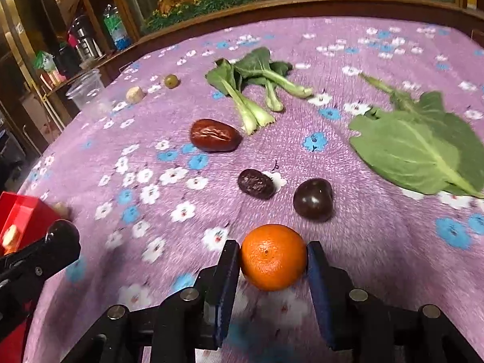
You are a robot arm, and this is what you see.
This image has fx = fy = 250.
A horizontal line sweeps down the photo from the top edge. Which of the orange at <273, 256> or the large green leaf at <424, 143> does it touch first?
=> the large green leaf
Scanning upward from the bottom edge of the image, which of the dark wrinkled date at <256, 183> or the orange at <273, 256> do you hit first?
=> the orange
Using a depth slice that isolates whichever of the large green leaf at <424, 143> and the orange at <273, 256> is nearer, would the slice contain the orange at <273, 256>?
=> yes
Between the large green leaf at <424, 143> and the dark wrinkled date at <256, 183>, which has the smaller pixel column number, counting from the image's left edge: the dark wrinkled date at <256, 183> or the large green leaf at <424, 143>?
=> the dark wrinkled date
If you subtract the horizontal image position of the orange at <273, 256> from that of the large green leaf at <424, 143>, measured from the left edge, is the result positive?
=> yes
